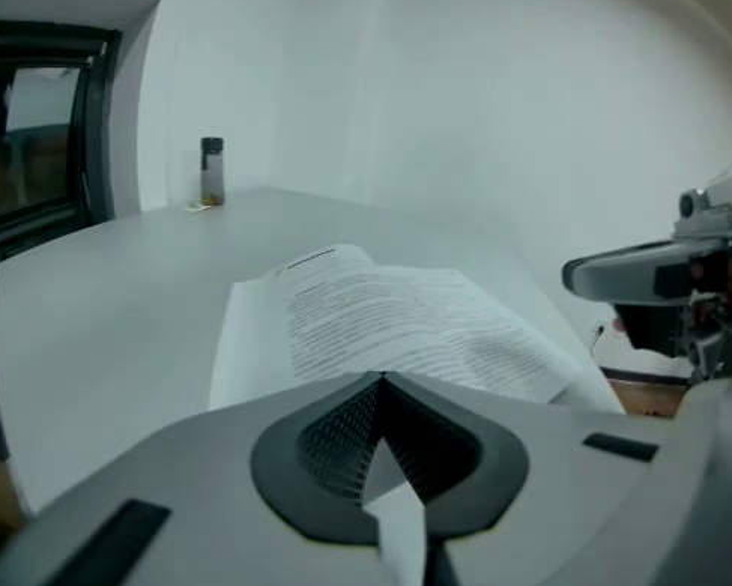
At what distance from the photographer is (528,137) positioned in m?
0.609

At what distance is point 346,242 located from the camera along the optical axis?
43.7cm

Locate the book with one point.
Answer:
(394, 322)

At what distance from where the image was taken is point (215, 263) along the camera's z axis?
297 millimetres

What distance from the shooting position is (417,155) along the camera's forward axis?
75.6cm

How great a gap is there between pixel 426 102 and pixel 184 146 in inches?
33.49

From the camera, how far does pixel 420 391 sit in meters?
0.092

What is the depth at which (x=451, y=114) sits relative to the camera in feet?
2.146

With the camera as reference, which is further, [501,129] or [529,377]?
[501,129]

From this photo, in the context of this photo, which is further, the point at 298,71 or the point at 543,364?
the point at 298,71

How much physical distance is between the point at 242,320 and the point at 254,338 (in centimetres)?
2.9

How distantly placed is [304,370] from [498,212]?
2.938ft

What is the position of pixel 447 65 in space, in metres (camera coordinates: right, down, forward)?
(0.298, -0.850, 0.570)

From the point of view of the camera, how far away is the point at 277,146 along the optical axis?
0.857m

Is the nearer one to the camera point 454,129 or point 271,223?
point 271,223

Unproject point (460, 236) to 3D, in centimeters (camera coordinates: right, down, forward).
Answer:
(27.8, -16.3, 61.5)

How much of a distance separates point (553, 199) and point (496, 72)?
547 mm

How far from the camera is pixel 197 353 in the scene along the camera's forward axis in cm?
16.8
